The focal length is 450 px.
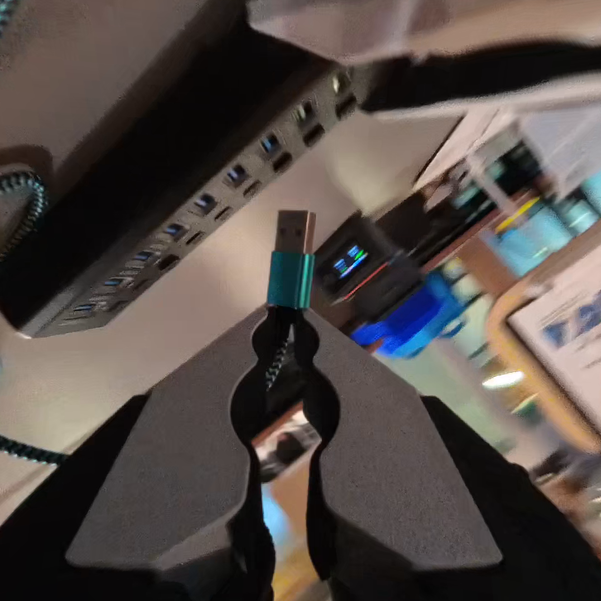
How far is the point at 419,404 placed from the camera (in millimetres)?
92

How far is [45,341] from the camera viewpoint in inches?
8.30

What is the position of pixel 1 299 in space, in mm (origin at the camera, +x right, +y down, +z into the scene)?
(-96, 1, 142)

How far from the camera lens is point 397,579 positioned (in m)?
0.059

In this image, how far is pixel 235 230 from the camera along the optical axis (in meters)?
0.264

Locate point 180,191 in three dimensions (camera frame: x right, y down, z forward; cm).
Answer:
(-3.5, -3.0, 13.2)

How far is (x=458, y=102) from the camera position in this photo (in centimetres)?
16.2

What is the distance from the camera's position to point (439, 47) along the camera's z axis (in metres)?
0.114

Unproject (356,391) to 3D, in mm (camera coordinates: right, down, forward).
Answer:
(12, 20, 96)

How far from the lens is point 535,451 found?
397.0 cm

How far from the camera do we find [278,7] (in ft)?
0.382

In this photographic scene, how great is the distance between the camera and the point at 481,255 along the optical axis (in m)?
2.965
